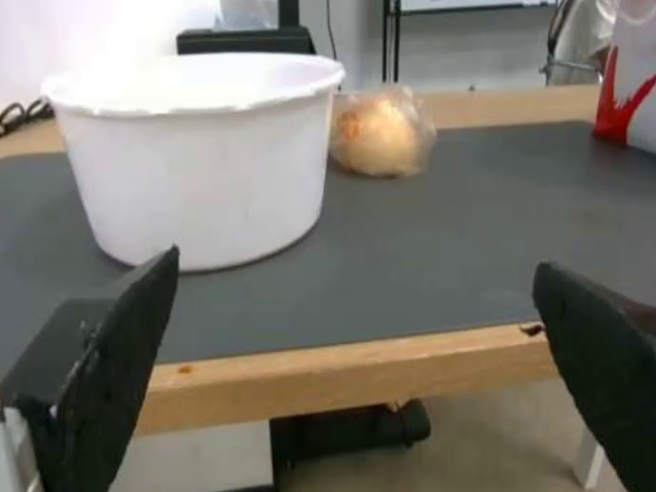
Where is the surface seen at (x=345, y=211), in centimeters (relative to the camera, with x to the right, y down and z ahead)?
(1.6, -2.3, 41.9)

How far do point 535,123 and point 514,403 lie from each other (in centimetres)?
94.3

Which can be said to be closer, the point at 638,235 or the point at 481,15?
the point at 638,235

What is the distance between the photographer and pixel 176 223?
1.017ft

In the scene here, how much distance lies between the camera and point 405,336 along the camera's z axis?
10.81 inches

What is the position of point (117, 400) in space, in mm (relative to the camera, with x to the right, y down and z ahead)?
(-45, 25, 96)

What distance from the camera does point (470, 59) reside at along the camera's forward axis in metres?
3.117

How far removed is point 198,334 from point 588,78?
216.6 cm

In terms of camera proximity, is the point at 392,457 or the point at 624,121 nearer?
the point at 624,121

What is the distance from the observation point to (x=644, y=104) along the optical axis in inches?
20.36

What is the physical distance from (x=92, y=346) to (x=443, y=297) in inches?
9.81

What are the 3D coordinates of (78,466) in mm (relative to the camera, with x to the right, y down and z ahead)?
(-46, 30, 82)

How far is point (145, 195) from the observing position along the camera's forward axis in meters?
0.302

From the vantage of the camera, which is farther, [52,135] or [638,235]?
[52,135]

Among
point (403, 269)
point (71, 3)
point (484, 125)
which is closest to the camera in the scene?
point (403, 269)

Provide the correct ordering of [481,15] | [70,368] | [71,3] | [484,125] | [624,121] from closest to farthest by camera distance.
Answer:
[70,368], [624,121], [484,125], [71,3], [481,15]

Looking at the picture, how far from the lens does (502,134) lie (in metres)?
0.621

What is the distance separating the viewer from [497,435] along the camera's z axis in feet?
4.292

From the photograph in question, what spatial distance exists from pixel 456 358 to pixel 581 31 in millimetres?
2200

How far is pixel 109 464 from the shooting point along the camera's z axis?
9.3 centimetres

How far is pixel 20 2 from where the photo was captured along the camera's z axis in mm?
769

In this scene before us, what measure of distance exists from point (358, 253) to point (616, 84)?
15.84 inches

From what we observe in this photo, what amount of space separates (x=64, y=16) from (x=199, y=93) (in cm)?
47.5
